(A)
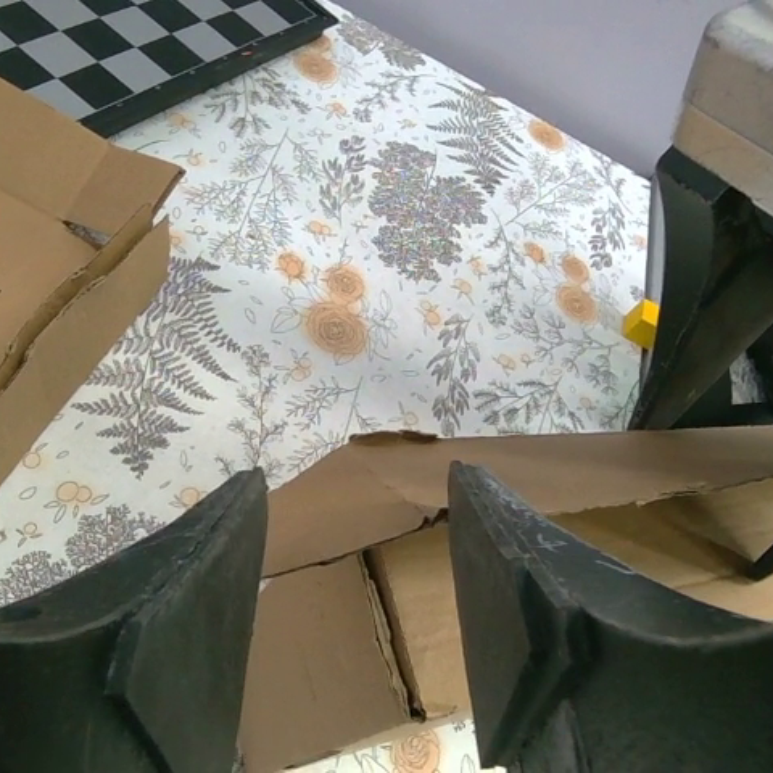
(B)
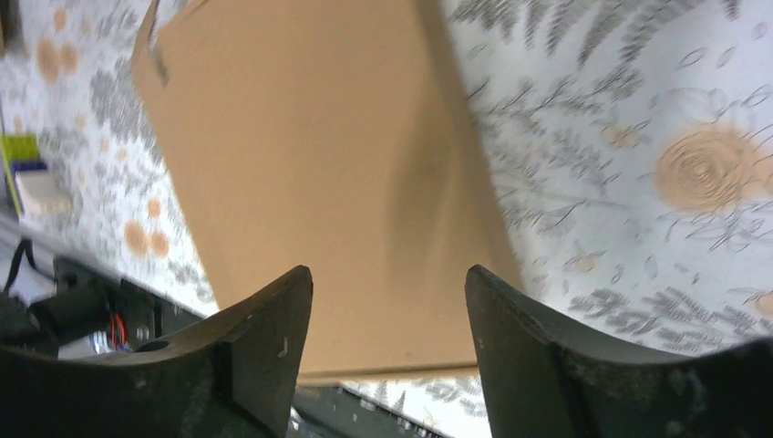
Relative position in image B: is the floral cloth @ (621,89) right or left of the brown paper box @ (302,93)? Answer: right
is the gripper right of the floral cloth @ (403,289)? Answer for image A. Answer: Nope
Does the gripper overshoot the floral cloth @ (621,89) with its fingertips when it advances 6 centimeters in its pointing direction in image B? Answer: Nope
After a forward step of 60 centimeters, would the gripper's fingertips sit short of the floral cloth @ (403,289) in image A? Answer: Nope
